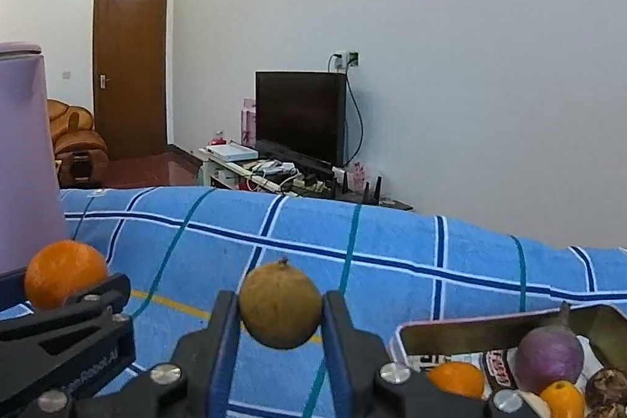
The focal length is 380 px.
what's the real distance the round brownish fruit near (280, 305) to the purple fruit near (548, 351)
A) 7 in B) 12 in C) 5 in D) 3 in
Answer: A
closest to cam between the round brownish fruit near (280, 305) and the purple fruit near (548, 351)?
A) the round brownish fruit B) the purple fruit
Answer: A
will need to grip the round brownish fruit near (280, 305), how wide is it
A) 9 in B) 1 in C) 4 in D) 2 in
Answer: B
